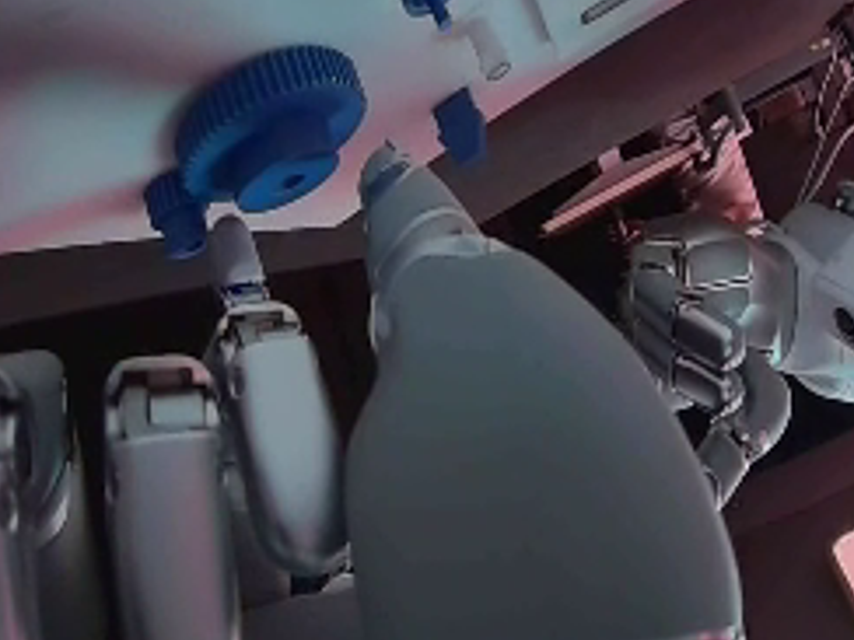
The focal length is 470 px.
Prompt: Determine the physical width of the blue gear at pixel (x=271, y=131).
Response: The blue gear at pixel (x=271, y=131) has a width of 5.4 centimetres.

Prompt: What is the depth value of the blue gear at pixel (x=271, y=131)?
Response: The depth at the blue gear at pixel (x=271, y=131) is 12.5 centimetres.

